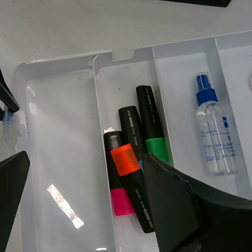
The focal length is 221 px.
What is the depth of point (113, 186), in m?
0.269
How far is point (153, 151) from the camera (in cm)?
27.2
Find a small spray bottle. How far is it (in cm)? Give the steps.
Position in the image: (215, 136)
Opposite edges: (204, 74), (223, 174)
Span in the image = sqrt((223 - 204)**2 + (174 - 74)**2) = 102 px
True span ~ 12.7 cm
Distance from the camera = focal length * true span / span in the image = 221 * 12.7 / 102 = 27.5 cm
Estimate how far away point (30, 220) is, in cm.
28.0
